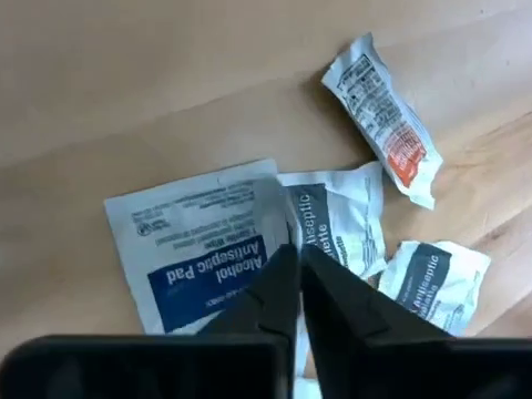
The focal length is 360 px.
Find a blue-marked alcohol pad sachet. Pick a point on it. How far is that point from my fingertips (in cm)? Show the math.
Where the fingertips would meet: at (297, 265), depth ≈ 11.0 cm
Blue-marked alcohol pad sachet: at (198, 227), depth ≈ 10.2 cm
Ahead = object depth - fingertip depth = 10.2 - 11.0 = -0.8 cm
Right of the fingertips ≈ -2.9 cm
Down from the fingertips ≈ -1.2 cm
Total distance = √(ahead² + right² + down²) = √((-0.8)² + (-2.9)² + (-1.2)²) = 3.2 cm
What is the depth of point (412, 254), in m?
0.14
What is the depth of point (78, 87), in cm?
8.7
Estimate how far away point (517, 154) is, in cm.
16.5
